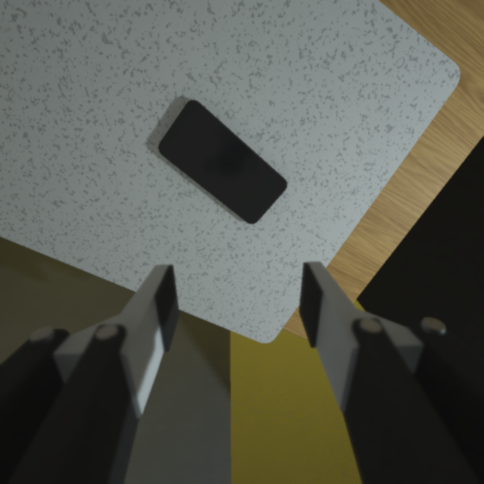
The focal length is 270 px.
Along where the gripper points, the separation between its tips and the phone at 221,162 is 23 centimeters.
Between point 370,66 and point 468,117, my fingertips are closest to point 370,66.
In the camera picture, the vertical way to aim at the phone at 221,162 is up.
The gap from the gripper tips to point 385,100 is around 31 centimeters.
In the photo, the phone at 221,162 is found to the left of the gripper.
